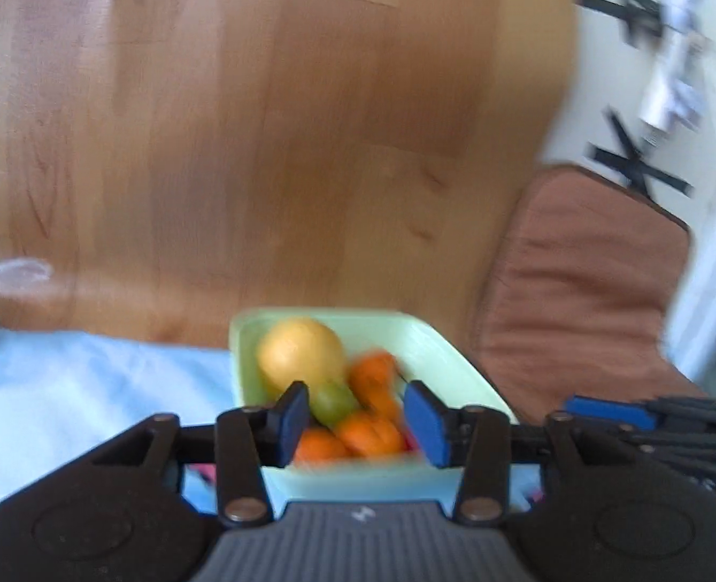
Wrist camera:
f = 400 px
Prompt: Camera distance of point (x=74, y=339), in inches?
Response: 11.4 in

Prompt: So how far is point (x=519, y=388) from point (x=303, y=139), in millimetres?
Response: 297 mm

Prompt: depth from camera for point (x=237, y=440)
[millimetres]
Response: 82 mm

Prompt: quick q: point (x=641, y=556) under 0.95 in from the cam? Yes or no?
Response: no

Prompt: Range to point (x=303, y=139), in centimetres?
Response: 30.6 cm

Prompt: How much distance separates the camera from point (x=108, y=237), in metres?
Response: 0.318 m

